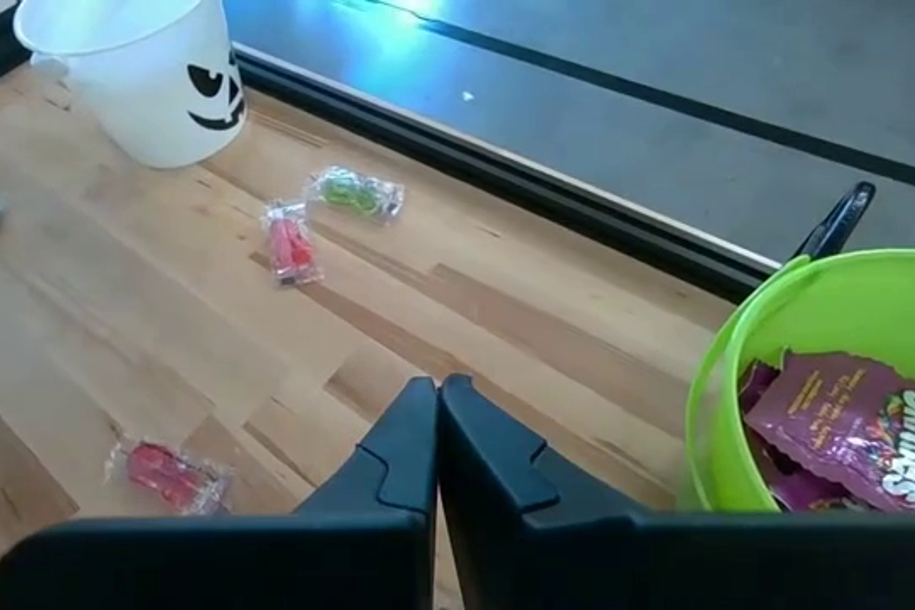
**To push the white bucket located at x=138, y=53 off the farther of the photo's left and right edges, which side of it do I poke, right or left?**
left

**Which way should the camera pan to push the lime green bucket located at x=839, y=302 out of the frame as quickly as possible: left or right?**
left

